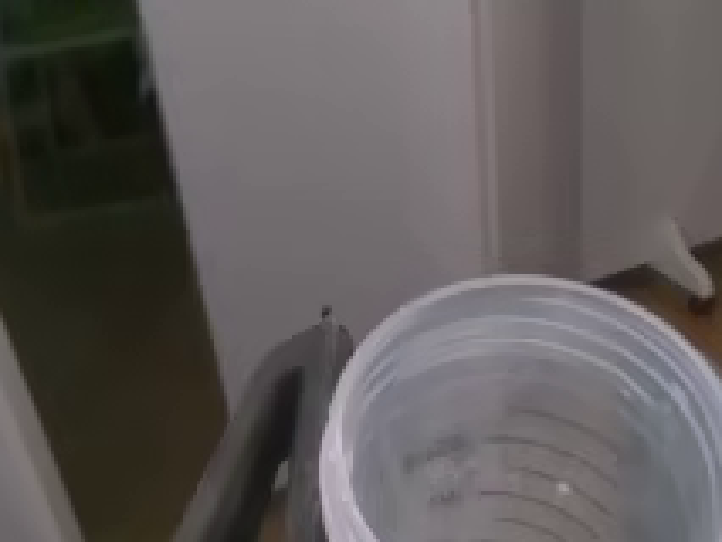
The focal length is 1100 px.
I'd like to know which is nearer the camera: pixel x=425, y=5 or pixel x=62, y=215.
Pixel x=425, y=5 is closer.
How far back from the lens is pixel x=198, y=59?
Looks like 1.28 m.
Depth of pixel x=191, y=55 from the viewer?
Somewhere near 1.28 m.
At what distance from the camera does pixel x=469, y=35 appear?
It's about 1.40 m away.
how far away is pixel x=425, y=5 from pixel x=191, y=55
roughly 0.29 m
